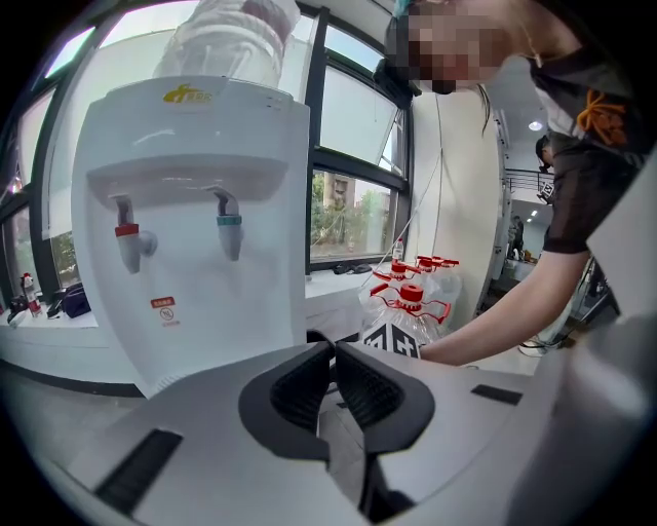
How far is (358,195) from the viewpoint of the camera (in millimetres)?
1037

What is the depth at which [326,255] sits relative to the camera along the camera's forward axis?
1.024m

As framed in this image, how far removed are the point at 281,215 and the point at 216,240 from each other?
8.4 centimetres

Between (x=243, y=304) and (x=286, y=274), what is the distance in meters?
0.075

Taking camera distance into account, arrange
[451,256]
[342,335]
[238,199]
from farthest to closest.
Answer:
[451,256]
[342,335]
[238,199]

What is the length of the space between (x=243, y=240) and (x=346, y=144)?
1.015 meters

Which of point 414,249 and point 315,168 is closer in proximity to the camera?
point 315,168

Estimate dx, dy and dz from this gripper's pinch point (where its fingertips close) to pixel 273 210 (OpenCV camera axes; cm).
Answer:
(-7.9, -12.2, 6.8)

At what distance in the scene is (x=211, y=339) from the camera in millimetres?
181

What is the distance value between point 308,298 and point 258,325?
390mm

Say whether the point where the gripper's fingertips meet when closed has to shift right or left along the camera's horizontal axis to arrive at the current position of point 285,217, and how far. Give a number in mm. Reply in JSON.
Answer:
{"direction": "left", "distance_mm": 66}

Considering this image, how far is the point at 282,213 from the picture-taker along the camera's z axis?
0.186m

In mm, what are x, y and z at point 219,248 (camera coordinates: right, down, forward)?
(-129, -21, 156)

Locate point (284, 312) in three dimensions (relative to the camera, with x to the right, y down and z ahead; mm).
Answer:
(-74, 75, 235)

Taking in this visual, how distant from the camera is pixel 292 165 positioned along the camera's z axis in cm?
17.0

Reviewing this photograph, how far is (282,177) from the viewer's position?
0.169 metres

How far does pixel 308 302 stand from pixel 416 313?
394 millimetres

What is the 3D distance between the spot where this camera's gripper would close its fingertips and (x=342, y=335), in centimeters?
68.5

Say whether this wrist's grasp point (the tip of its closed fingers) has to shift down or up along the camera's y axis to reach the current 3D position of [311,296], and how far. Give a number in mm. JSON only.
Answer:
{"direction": "down", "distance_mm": 71}

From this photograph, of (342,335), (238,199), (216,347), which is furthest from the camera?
(342,335)

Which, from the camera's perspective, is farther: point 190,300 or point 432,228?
point 432,228

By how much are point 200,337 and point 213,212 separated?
171mm

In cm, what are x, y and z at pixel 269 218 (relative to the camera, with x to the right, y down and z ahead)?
(-7.6, -5.9, 17.9)

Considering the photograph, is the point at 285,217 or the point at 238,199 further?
the point at 285,217

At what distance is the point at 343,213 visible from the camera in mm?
1012

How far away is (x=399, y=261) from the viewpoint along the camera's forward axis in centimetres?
106.4

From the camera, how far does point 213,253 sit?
0.500ft
